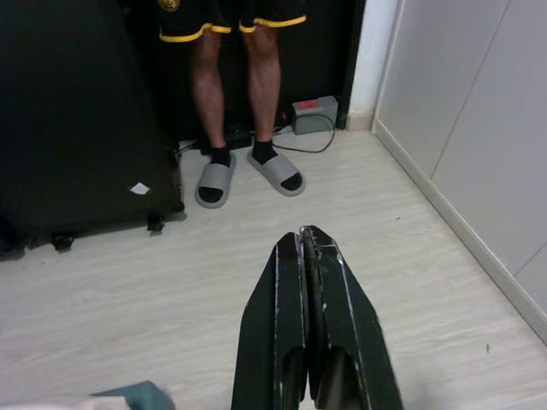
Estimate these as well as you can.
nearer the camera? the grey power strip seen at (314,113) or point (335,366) point (335,366)
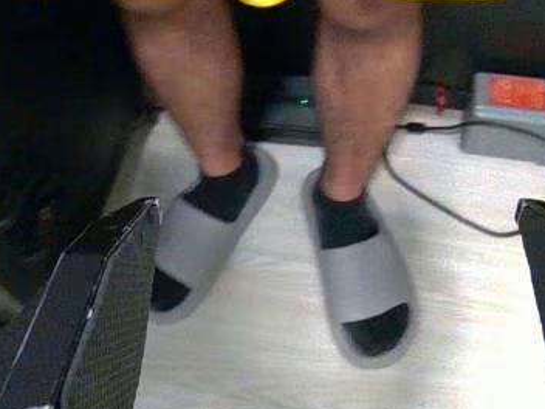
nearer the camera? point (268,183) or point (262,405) point (262,405)
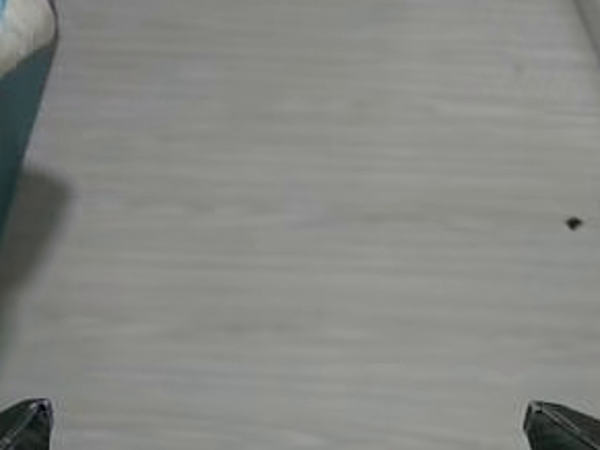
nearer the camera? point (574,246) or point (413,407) point (413,407)
